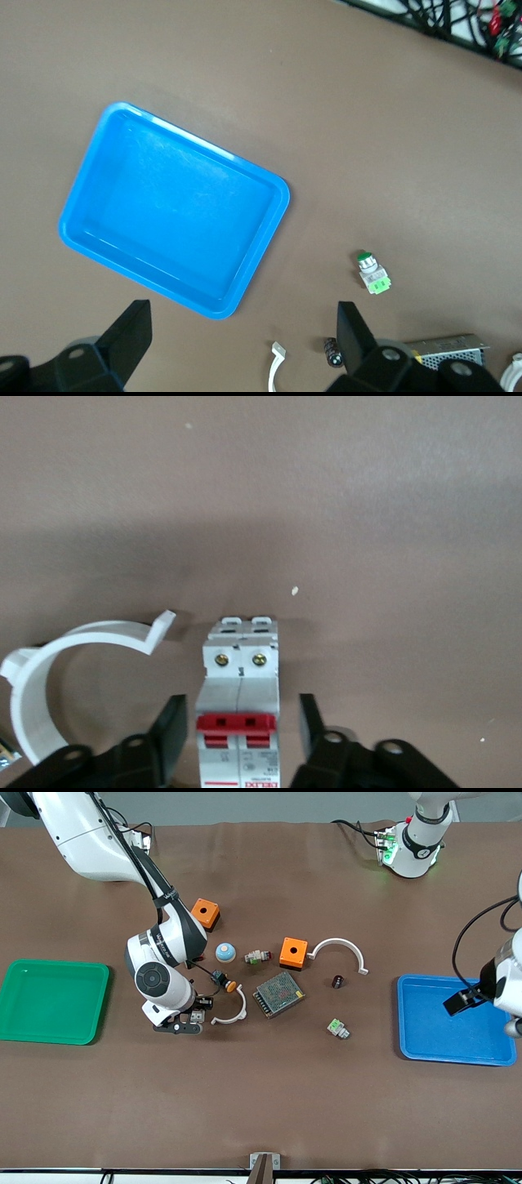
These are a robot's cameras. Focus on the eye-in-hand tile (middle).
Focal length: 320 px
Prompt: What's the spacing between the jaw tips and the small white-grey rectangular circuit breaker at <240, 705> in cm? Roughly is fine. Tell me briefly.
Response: 3 cm away.

